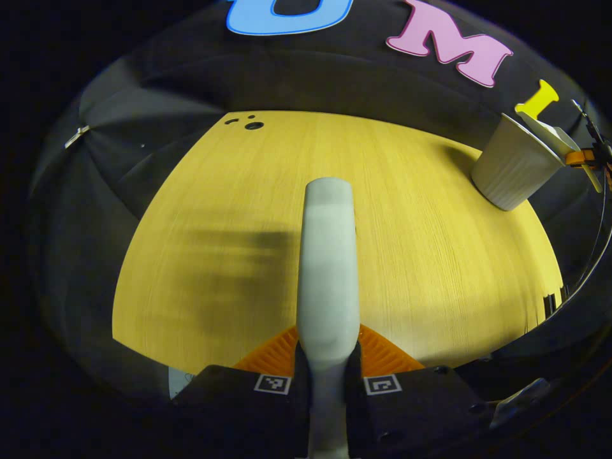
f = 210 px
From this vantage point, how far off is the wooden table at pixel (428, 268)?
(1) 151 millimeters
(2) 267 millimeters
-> (2)
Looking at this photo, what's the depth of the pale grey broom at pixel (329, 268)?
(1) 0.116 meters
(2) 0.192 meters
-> (1)
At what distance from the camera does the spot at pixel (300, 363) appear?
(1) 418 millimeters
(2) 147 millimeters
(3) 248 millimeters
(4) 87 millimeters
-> (4)
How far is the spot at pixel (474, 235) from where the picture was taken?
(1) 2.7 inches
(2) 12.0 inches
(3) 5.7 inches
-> (2)
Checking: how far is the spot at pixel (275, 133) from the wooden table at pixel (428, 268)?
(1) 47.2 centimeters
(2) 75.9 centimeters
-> (1)
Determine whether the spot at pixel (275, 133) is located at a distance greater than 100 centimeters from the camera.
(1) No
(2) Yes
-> (1)
